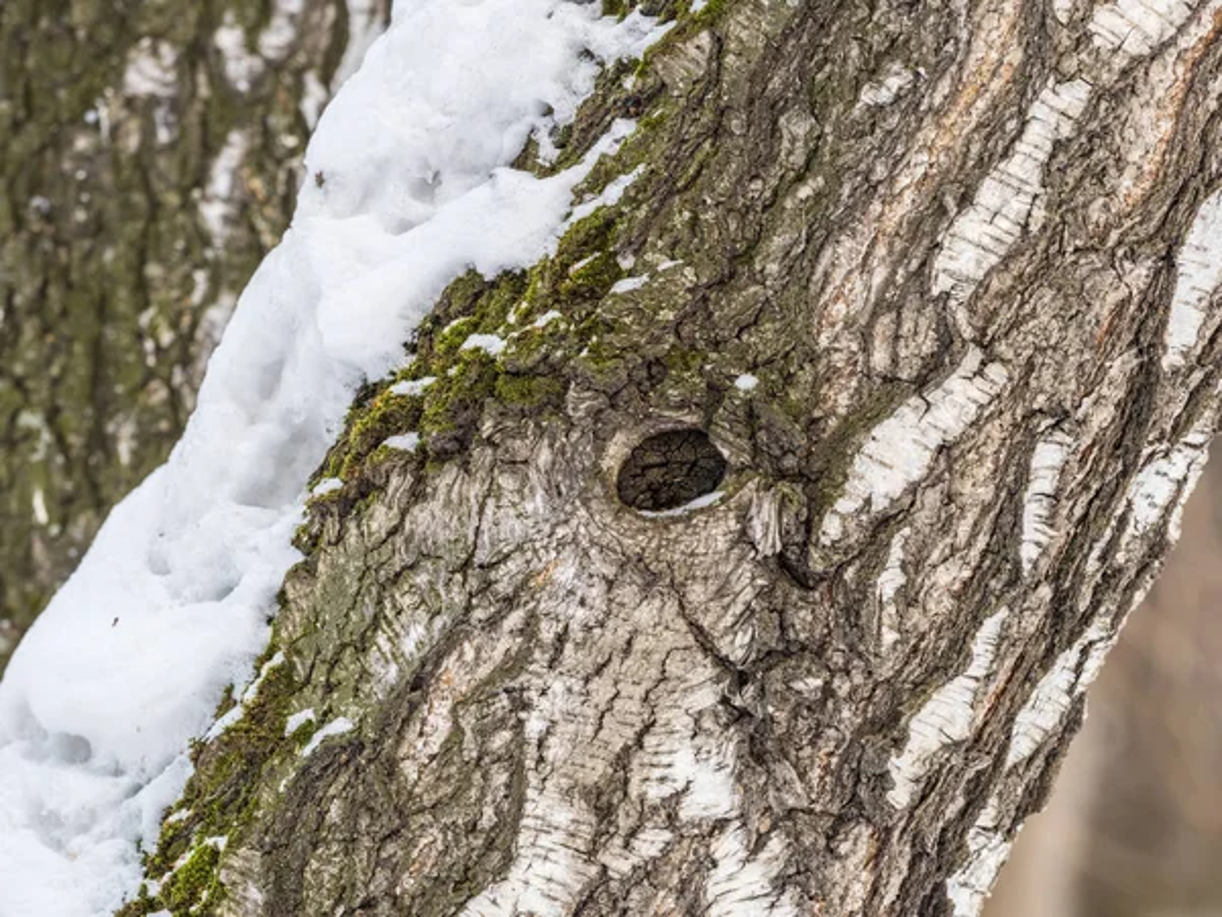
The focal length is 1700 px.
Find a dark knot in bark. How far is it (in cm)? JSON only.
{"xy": [671, 471], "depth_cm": 75.3}
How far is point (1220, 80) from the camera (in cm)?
74.3
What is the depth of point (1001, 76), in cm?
73.2
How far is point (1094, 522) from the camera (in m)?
0.768
